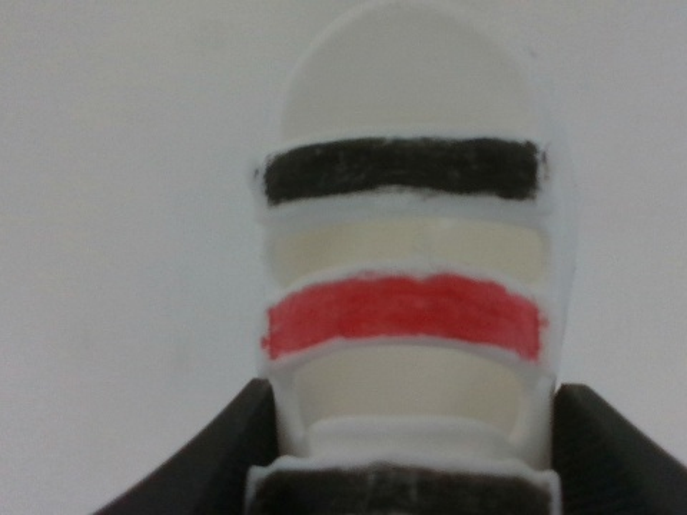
the shoe at (404, 245) observed depth = 8.9cm
the point at (223, 123) distance from the shoe at (404, 245) = 16.1cm
measured depth of the point at (480, 376) = 8.8cm
